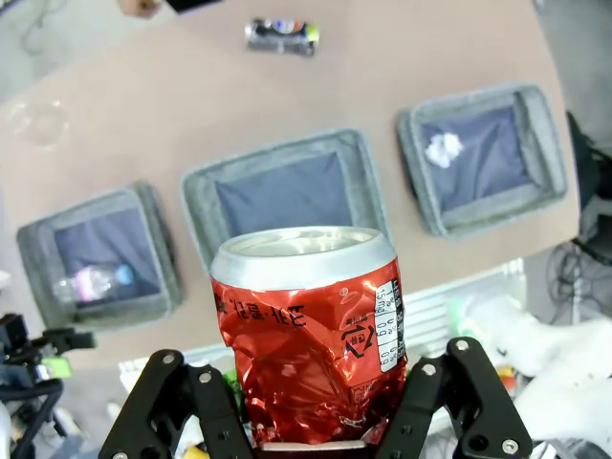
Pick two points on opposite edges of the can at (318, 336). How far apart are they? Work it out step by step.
True span ≈ 5.1 cm
Edge pixels: (225, 342), (403, 331)
Span in pixels = √((403 - 225)² + (342 - 331)²) = 178 px
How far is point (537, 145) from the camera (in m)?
0.52
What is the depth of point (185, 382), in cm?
10.7
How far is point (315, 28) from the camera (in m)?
0.48
